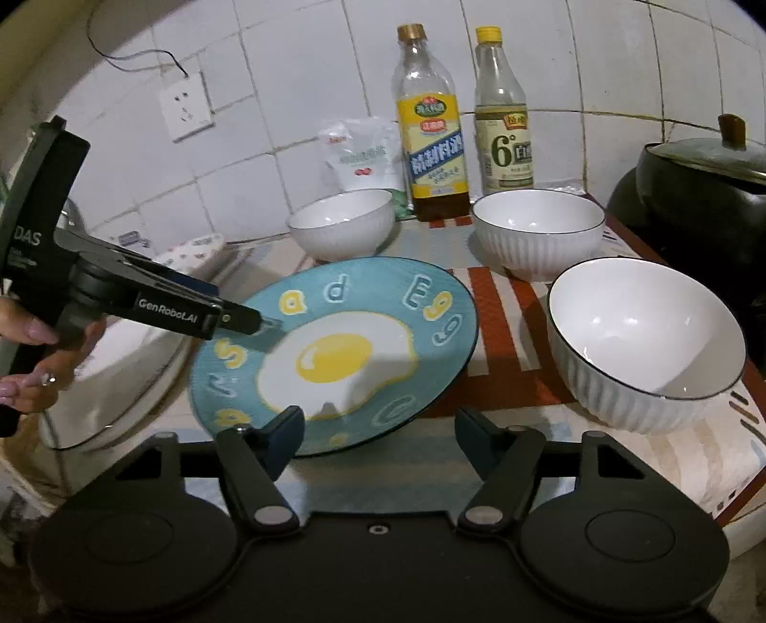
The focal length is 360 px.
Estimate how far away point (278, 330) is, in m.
0.290
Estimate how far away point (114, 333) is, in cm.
34.1
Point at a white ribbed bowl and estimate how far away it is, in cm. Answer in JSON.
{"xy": [344, 225], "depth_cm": 32.3}
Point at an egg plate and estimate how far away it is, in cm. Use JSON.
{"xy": [360, 342], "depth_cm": 25.9}
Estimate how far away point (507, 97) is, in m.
0.336
